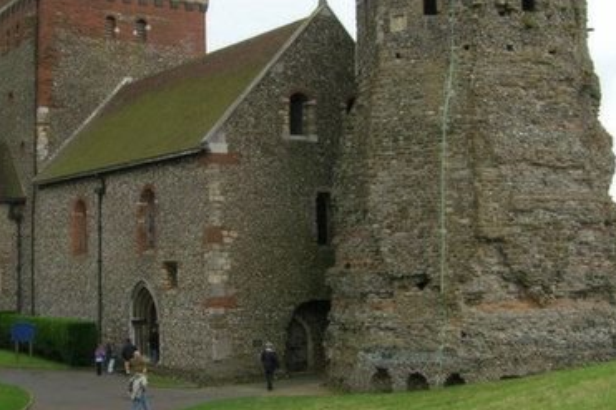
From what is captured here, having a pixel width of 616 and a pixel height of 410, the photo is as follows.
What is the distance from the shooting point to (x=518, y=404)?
1831 centimetres

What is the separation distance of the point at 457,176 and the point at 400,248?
215 cm

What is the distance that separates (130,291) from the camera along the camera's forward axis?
109ft

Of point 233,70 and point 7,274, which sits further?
point 7,274

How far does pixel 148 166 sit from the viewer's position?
3225 centimetres

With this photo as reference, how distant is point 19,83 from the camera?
44.5m

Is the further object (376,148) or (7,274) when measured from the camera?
(7,274)

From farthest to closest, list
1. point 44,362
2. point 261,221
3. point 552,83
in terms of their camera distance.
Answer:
point 44,362 > point 261,221 > point 552,83

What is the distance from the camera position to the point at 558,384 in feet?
65.1

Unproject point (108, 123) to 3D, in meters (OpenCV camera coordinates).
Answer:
(-7.43, -3.03, 39.39)

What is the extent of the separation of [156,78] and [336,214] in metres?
14.9

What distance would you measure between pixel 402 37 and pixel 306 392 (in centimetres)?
917

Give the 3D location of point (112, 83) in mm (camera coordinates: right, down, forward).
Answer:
(-8099, -5009, 43627)

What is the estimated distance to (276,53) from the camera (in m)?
31.1

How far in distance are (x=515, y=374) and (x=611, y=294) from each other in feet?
11.3

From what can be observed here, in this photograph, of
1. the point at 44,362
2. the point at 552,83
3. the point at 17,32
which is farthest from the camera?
the point at 17,32

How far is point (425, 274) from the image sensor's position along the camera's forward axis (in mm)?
24899

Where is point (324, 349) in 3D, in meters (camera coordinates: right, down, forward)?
(0.45, 3.98, 29.46)

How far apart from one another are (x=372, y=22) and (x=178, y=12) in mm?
20282

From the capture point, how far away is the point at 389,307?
995 inches

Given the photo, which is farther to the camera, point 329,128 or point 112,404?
point 329,128

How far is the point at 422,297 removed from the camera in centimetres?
2485

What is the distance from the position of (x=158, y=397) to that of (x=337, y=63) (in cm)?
1151
